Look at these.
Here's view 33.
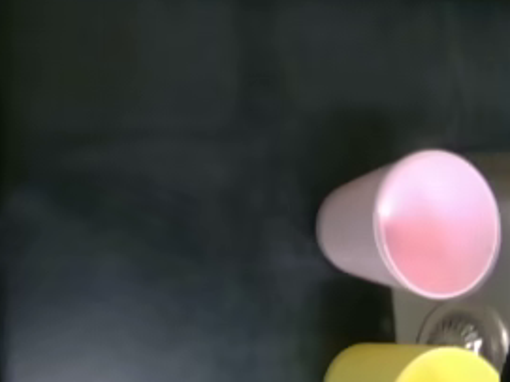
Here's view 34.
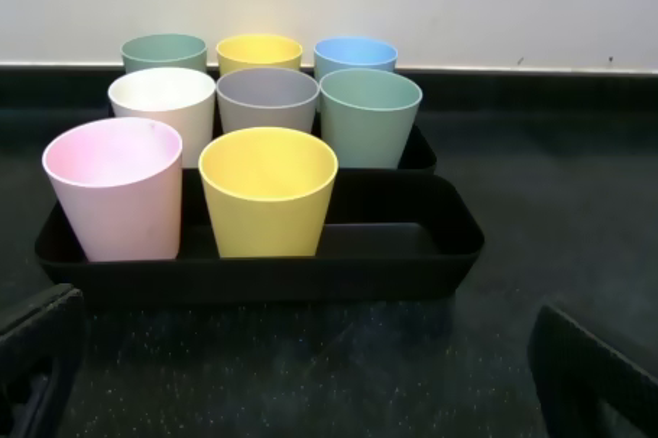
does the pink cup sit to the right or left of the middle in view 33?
Right.
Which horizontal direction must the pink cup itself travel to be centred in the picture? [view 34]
Right.
